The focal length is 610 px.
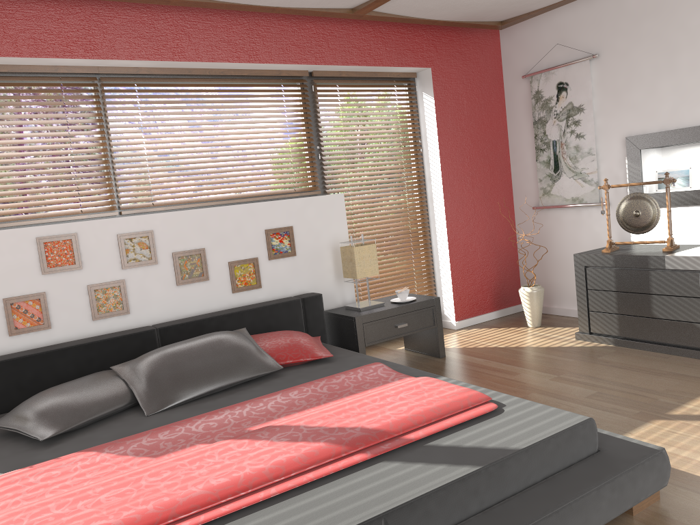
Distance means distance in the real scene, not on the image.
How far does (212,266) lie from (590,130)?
295cm

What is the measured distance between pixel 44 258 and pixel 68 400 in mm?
943

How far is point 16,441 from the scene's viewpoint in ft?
8.32

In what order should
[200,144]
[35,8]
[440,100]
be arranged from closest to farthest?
[35,8], [200,144], [440,100]

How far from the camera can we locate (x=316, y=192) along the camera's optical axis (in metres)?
4.41

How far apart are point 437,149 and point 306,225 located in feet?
4.62

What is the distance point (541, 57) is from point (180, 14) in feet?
9.20

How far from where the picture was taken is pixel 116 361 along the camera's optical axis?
129 inches

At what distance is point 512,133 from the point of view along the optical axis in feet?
17.0

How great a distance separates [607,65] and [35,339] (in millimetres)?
4141

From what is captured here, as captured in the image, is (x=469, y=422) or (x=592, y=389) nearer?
(x=469, y=422)

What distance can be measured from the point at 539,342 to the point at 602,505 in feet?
8.08

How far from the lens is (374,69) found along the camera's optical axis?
457cm

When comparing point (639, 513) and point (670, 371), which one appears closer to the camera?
point (639, 513)

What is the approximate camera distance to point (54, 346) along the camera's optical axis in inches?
123

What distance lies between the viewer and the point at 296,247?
159 inches

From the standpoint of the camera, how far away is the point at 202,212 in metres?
3.69

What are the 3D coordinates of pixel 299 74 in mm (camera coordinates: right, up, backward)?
(-362, 1339, -4309)

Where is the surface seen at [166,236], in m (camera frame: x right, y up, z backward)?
(-1.08, 0.15, -3.58)

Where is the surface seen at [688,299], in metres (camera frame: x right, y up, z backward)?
(1.99, -0.22, -3.57)

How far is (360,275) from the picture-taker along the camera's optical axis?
156 inches

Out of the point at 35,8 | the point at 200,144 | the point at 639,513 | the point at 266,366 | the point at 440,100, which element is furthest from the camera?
the point at 440,100

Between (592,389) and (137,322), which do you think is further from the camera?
(137,322)
